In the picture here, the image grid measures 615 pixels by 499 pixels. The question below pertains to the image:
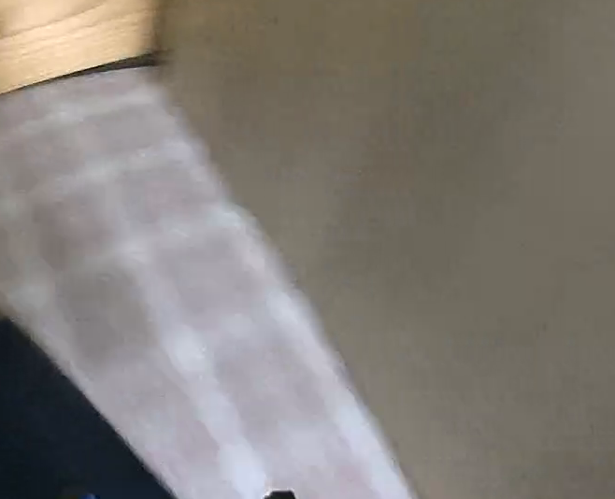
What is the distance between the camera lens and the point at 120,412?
0.205 m

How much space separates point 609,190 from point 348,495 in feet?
0.460

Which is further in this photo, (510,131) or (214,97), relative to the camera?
(214,97)

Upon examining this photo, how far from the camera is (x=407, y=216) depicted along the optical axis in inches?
7.59

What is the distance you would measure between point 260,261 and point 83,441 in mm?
113

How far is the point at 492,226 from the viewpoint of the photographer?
0.546 feet

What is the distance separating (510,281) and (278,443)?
10.6cm

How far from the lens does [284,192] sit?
24.9cm

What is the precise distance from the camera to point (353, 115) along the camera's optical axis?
0.670ft

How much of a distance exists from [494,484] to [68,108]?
0.294 m

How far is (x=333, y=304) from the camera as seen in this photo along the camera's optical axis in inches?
9.20

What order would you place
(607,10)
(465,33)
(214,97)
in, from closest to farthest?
1. (607,10)
2. (465,33)
3. (214,97)

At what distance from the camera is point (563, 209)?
146mm

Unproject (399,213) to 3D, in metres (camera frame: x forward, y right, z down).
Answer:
(0.196, 0.031, -0.013)

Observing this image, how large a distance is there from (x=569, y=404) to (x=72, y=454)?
0.559 feet

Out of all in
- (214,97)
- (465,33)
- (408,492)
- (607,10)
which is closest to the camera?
(607,10)

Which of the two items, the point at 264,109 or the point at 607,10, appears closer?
the point at 607,10

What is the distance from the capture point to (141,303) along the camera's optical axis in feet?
0.780

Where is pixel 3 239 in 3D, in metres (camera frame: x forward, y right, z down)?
(0.247, -0.141, -0.009)

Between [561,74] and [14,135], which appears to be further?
[14,135]

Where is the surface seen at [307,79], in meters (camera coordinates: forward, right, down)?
(0.220, 0.002, -0.066)

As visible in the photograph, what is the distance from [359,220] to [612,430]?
0.114 meters

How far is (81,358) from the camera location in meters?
0.215
